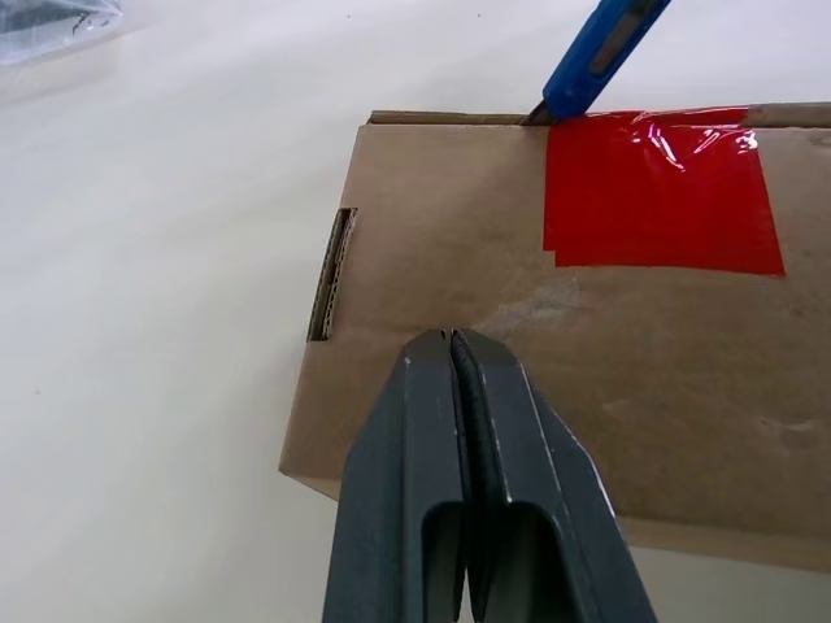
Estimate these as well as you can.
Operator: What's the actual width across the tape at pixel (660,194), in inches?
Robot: 2
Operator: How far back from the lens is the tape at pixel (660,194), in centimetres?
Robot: 11
